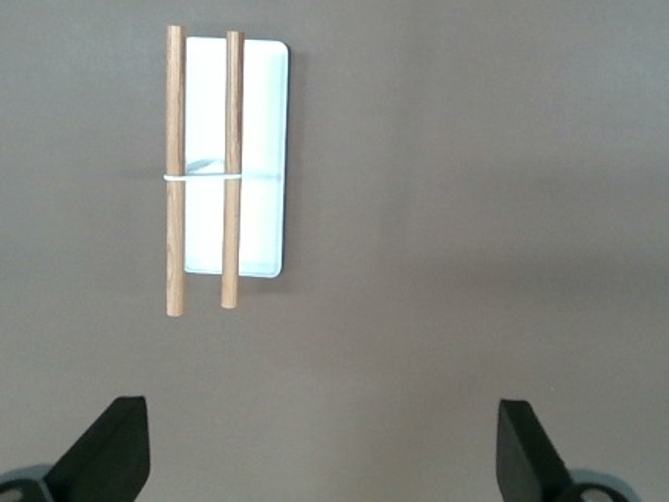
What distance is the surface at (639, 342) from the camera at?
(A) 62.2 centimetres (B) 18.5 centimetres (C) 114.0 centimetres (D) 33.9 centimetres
(A) 62.2 centimetres
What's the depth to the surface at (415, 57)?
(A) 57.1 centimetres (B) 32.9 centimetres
(A) 57.1 centimetres
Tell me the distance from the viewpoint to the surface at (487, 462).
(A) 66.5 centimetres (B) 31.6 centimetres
(A) 66.5 centimetres
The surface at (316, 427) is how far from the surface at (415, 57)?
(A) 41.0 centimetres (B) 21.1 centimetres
(A) 41.0 centimetres
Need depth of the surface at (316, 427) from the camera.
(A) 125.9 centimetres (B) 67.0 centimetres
(B) 67.0 centimetres
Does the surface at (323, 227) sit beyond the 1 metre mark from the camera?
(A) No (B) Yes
(A) No
